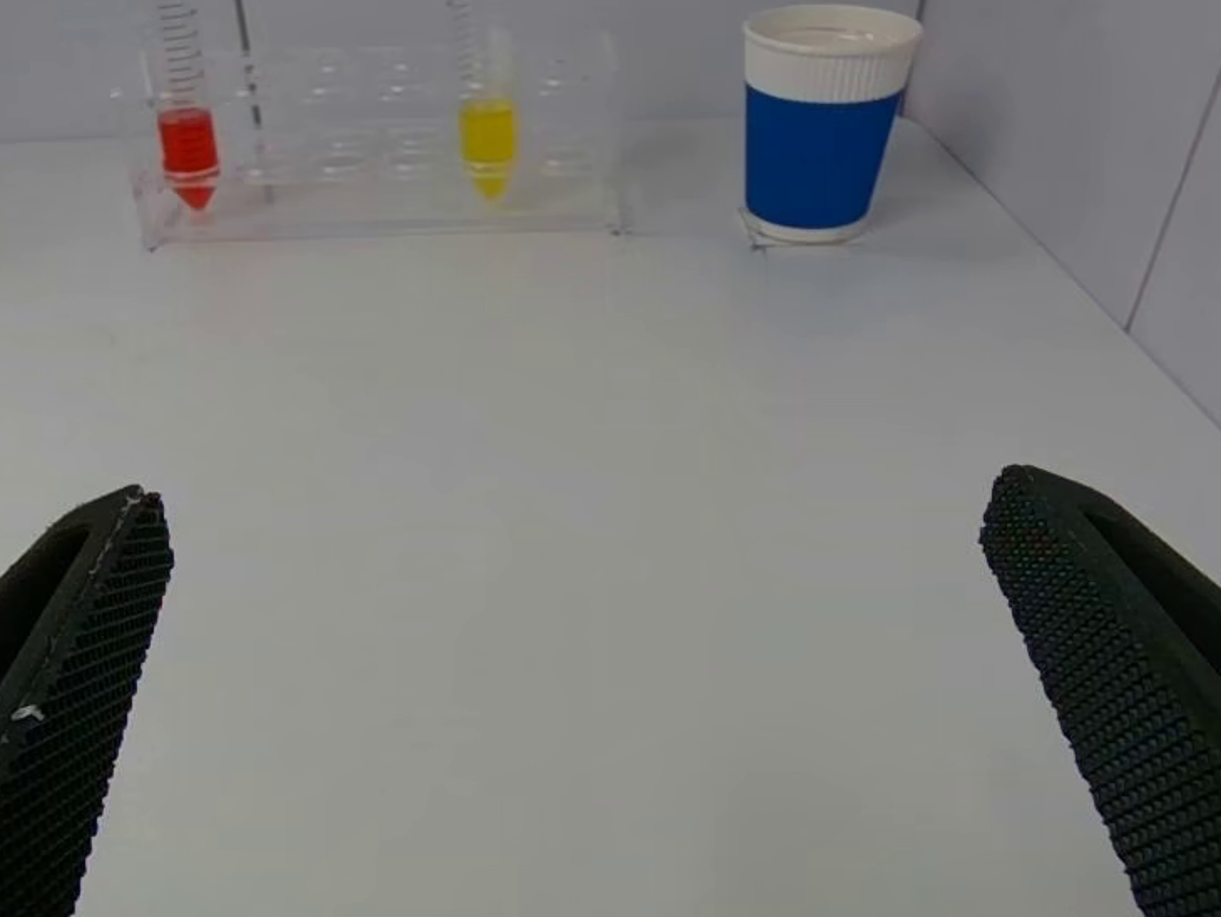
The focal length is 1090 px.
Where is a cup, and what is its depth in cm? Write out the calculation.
Position in the image: (830, 54)
Endpoints: (746, 124), (890, 124)
Size in the image = 890 - 746 = 144 px
Physical size: about 6.2 cm
Distance = focal length * physical size / size in the image = 1090 * 6.2 / 144 = 46.9 cm
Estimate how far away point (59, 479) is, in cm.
38.1
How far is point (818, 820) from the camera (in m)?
0.258
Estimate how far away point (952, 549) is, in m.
0.336
